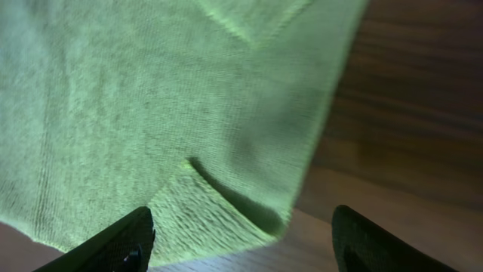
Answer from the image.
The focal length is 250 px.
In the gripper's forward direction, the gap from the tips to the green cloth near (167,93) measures 7 cm.
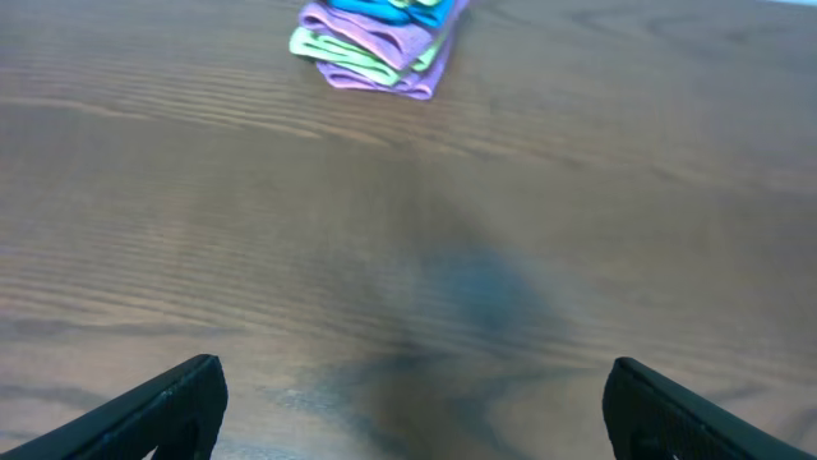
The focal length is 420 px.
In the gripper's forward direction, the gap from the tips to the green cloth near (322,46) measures 35 cm.
